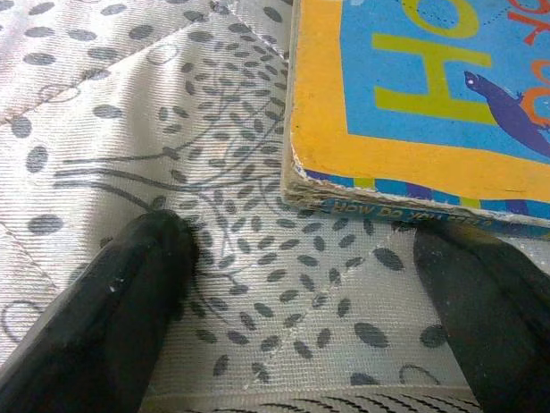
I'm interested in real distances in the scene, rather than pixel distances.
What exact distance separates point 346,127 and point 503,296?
0.058 meters

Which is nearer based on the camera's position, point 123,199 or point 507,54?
point 123,199

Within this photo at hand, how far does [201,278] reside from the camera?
0.318ft

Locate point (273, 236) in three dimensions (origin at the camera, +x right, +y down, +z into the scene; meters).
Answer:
(0.000, 0.008, 0.101)

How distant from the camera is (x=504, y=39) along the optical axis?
0.434 feet

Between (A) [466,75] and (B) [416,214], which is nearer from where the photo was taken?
(B) [416,214]

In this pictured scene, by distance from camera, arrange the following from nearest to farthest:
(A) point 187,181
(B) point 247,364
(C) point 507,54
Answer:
(B) point 247,364 < (A) point 187,181 < (C) point 507,54

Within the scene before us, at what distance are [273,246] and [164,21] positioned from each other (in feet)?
0.297

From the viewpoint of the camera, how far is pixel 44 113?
0.110 metres

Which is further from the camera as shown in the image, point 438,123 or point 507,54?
point 507,54

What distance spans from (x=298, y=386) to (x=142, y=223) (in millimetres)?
52

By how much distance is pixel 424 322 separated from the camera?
9.4 cm

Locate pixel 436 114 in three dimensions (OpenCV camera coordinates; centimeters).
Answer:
(4.9, -2.8, 11.0)

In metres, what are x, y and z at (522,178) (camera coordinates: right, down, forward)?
(0.071, -0.008, 0.102)

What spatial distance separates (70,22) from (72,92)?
3.0 cm

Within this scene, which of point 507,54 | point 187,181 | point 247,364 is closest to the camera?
point 247,364

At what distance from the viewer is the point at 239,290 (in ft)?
0.310

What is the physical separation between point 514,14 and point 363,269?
0.121m

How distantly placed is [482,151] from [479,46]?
1.92 inches

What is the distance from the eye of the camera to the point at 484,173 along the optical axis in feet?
0.332

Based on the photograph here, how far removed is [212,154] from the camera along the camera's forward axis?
11.1 centimetres

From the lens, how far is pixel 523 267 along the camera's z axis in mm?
68

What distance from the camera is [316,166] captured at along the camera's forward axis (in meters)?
0.096
